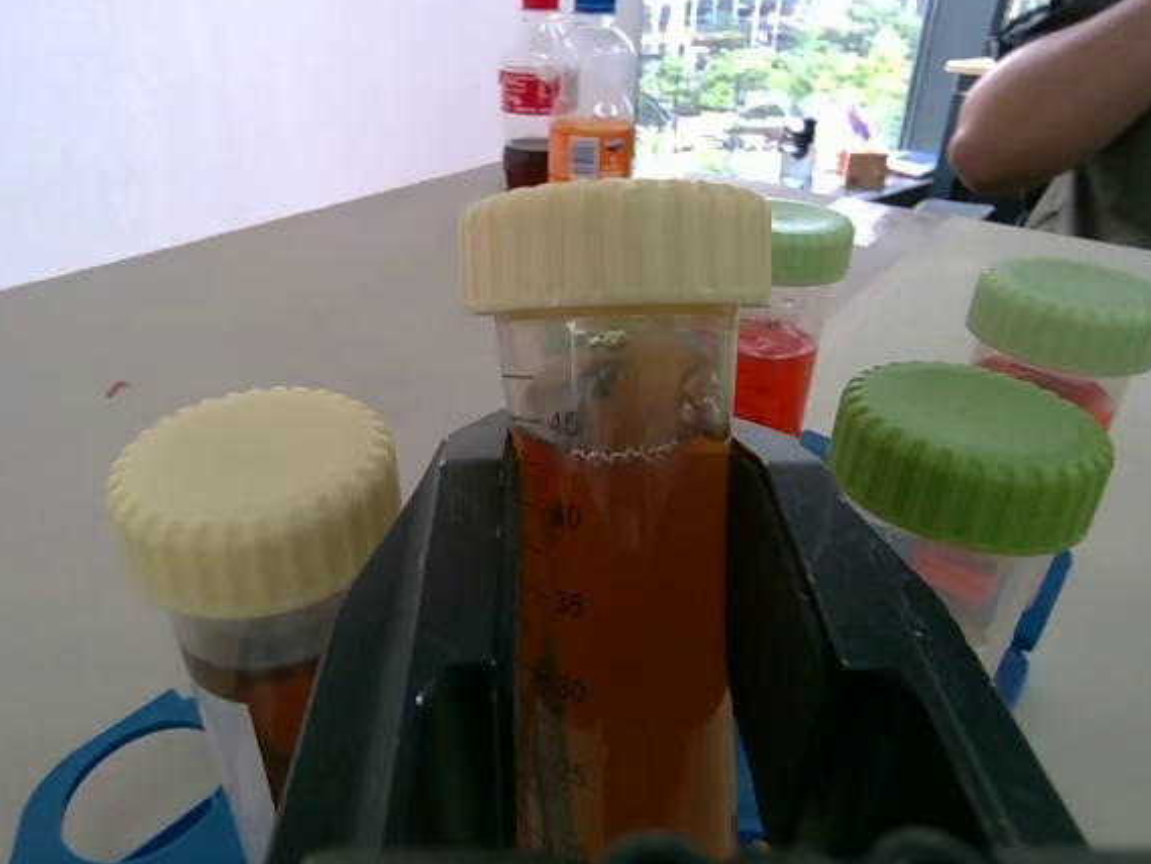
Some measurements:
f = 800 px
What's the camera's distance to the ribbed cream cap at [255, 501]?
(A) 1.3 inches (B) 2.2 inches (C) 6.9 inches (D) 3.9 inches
D
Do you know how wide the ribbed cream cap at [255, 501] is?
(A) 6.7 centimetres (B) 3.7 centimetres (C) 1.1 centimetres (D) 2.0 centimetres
B
